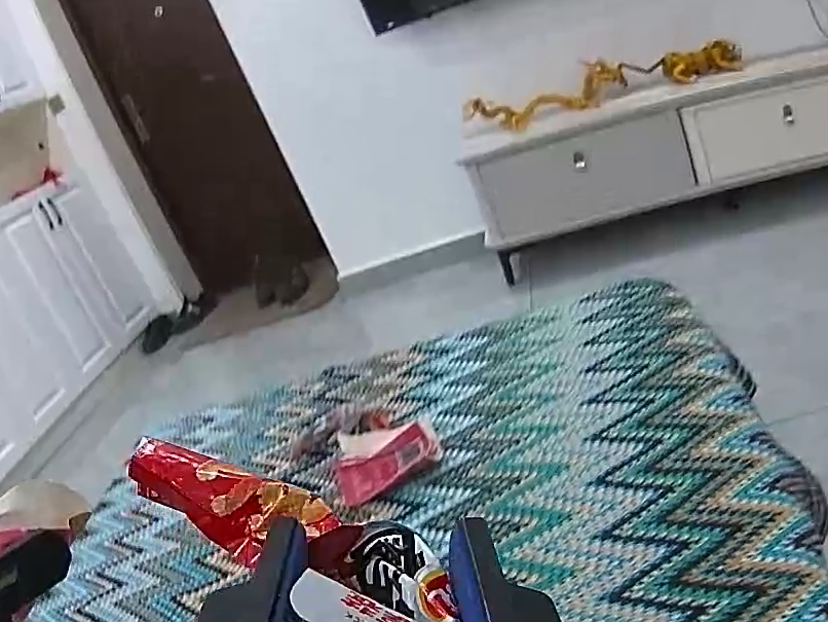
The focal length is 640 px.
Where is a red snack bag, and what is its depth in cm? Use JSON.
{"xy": [224, 501], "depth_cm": 14.3}
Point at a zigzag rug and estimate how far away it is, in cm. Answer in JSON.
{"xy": [630, 482], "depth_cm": 34.8}
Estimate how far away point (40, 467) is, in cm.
219.4
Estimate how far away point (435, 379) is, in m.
0.556
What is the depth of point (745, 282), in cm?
133.0
